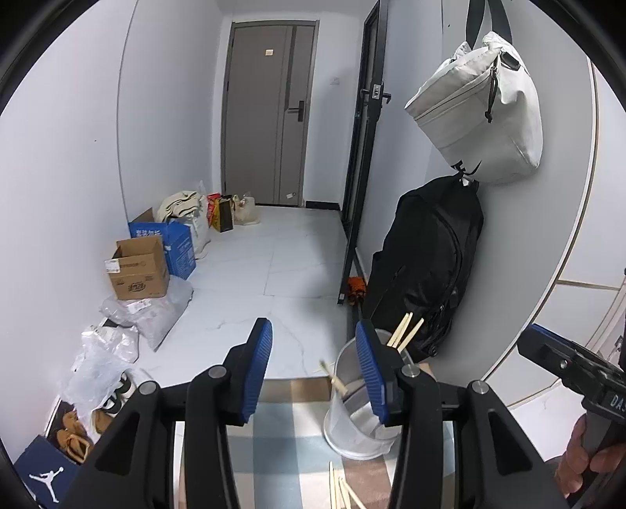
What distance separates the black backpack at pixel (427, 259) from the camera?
Estimated at 405 millimetres.

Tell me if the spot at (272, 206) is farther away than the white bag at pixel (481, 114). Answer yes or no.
Yes.

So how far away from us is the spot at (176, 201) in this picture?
That's 1173 millimetres.

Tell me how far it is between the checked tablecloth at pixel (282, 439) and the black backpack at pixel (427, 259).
Roughly 386 millimetres in a straight line.

